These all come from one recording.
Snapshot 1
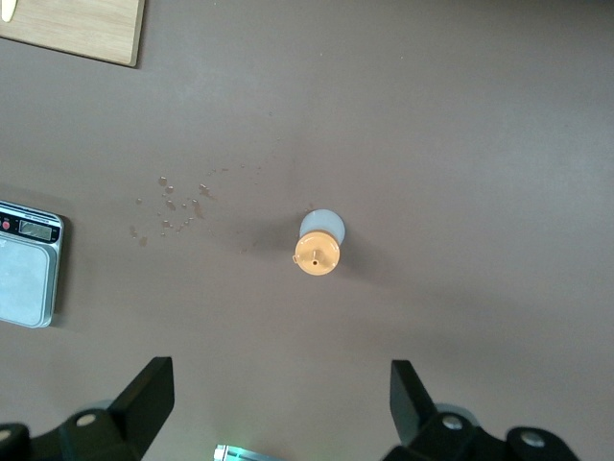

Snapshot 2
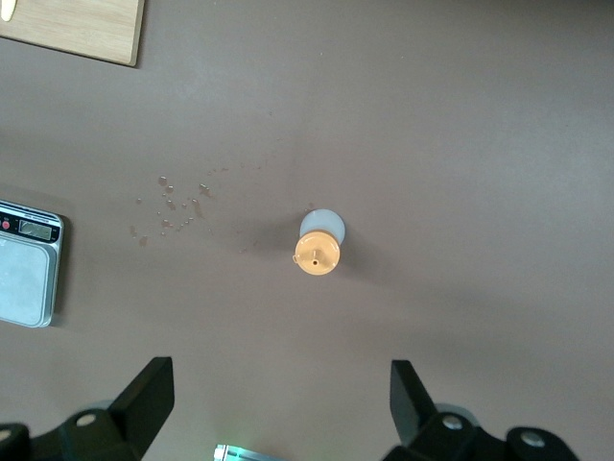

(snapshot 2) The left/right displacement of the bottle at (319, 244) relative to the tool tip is 26 mm right.
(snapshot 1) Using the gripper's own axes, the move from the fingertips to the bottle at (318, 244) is 25 mm right, 14 mm up and 276 mm forward.
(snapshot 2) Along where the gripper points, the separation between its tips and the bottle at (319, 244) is 275 mm.
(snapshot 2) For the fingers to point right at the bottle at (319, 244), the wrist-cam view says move up.
